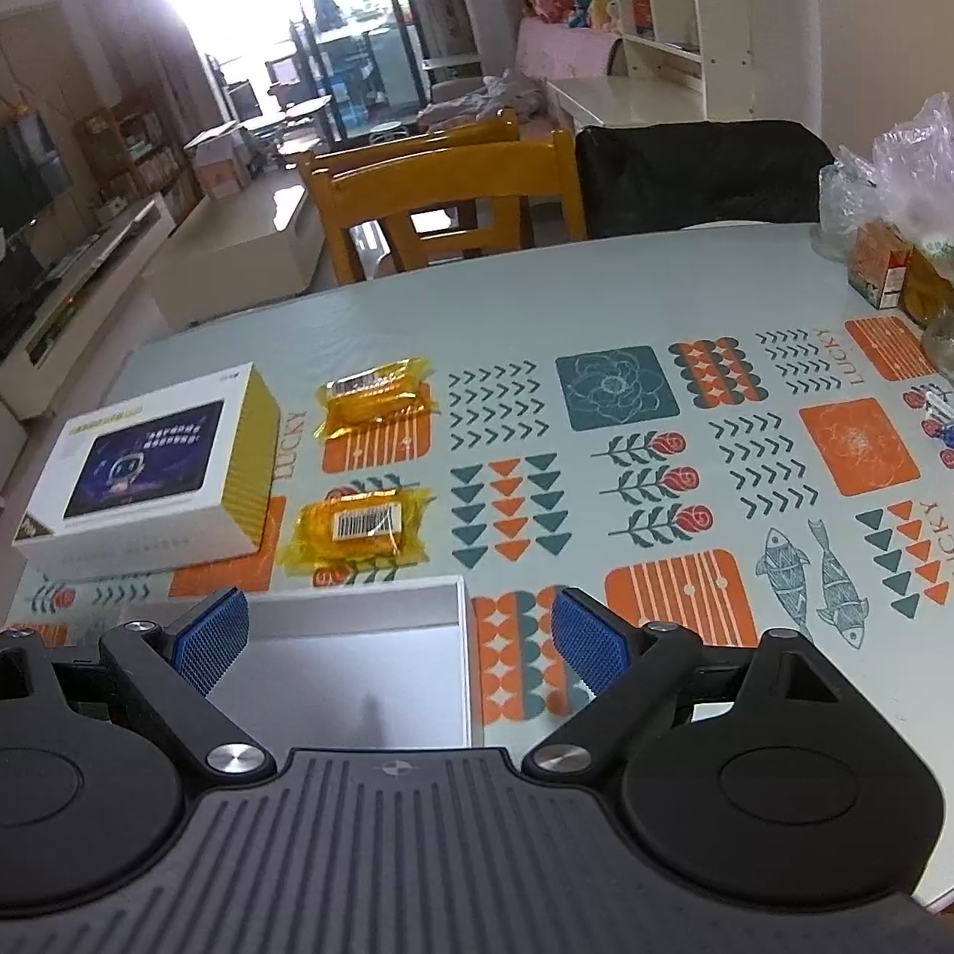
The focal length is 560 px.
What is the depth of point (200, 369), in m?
0.684
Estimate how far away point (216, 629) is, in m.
0.112
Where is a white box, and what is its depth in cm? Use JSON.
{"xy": [362, 667], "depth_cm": 35.8}
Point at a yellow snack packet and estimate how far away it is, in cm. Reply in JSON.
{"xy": [374, 396], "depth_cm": 50.7}
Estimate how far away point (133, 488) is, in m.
0.447
